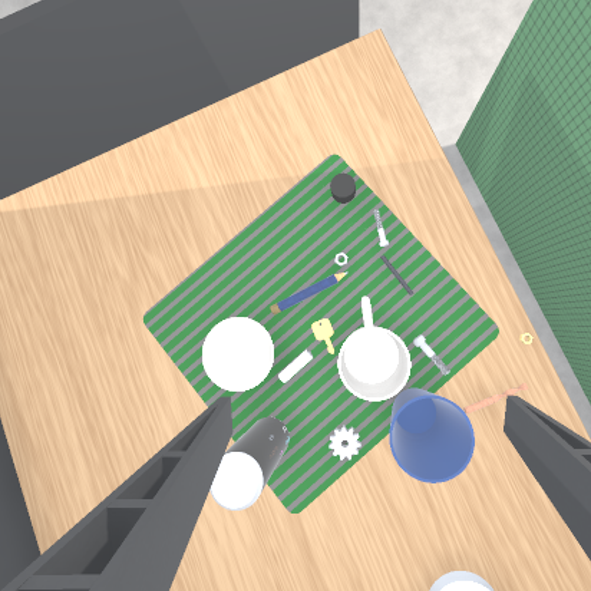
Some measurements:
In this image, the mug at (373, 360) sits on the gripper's right.
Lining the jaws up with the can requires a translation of 9.0 cm left and 17.8 cm down.
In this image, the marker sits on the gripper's left.
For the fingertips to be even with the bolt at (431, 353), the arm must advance 33.3 cm.
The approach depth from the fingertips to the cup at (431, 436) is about 29.3 cm.
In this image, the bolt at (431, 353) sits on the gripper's right.
